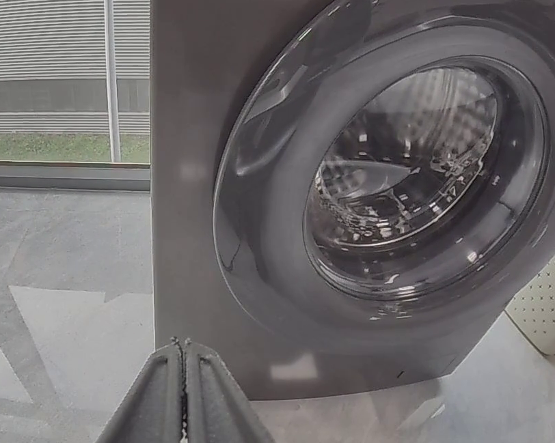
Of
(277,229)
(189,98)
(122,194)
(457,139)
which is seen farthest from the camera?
(122,194)

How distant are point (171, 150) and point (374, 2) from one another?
203mm

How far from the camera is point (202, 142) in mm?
300

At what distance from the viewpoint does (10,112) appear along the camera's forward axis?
2.833 ft

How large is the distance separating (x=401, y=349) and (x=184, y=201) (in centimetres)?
45.7

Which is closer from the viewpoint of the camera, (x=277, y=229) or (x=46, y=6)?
(x=277, y=229)

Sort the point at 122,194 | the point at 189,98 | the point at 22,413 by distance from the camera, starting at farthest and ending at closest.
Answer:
the point at 122,194 > the point at 22,413 > the point at 189,98

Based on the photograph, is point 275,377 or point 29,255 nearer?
point 275,377

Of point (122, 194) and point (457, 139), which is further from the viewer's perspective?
point (122, 194)

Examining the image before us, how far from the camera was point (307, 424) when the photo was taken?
0.620 meters

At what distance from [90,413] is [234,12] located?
0.643 meters

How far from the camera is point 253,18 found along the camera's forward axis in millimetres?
244

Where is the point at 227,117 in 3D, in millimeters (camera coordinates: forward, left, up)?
(290, 40, 87)

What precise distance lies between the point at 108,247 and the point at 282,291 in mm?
630

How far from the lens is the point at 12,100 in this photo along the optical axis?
84.4cm

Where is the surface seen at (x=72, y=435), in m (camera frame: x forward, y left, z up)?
(0.491, 0.312, -0.376)

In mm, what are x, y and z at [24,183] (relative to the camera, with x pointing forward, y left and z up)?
(950, 806, 101)

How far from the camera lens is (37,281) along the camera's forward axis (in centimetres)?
70.6

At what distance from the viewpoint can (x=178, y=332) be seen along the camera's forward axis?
1.511 ft

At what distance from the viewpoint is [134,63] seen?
34.91 inches

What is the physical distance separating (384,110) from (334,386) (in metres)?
0.490

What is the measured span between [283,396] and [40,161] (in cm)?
100.8

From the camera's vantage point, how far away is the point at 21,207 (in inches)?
34.82
